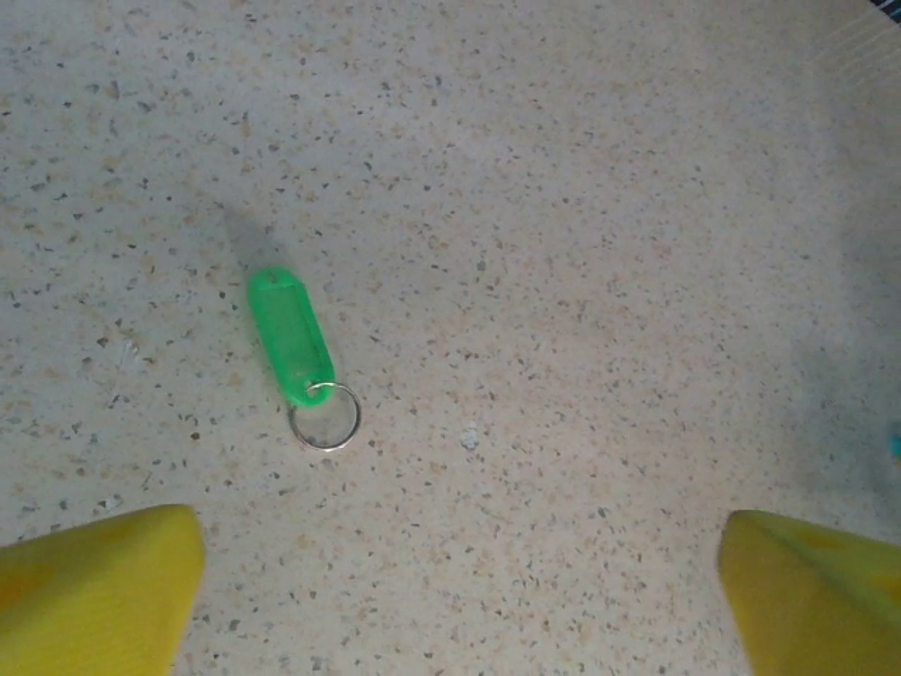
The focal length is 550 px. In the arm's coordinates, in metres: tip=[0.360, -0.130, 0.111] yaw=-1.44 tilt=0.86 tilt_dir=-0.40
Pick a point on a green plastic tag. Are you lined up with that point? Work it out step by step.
Green plastic tag: pixel (296, 348)
Spot straight below the gripper: (302, 505)
Offset right in the image: about -0.007 m
Offset up in the image: about 0.050 m
Image right, in the arm's axes = (cos(yaw), sin(yaw)) = (cos(-1.44), sin(-1.44)) = (0.130, -0.991)
Image up, in the arm's axes = (-sin(yaw), cos(yaw)) = (0.991, 0.130)
Move = offset right * image right + offset up * image up = -0.007 * (0.130, -0.991) + 0.050 * (0.991, 0.130) = (0.049, 0.013) m
Goal = tip + move = (0.360, -0.130) + (0.049, 0.013) = (0.409, -0.117) m
Length of the move = sqrt(0.049^2 + 0.013^2) = 0.051 m
Lined up (within 0.02 m)? 0.051 >= 0.02, so no
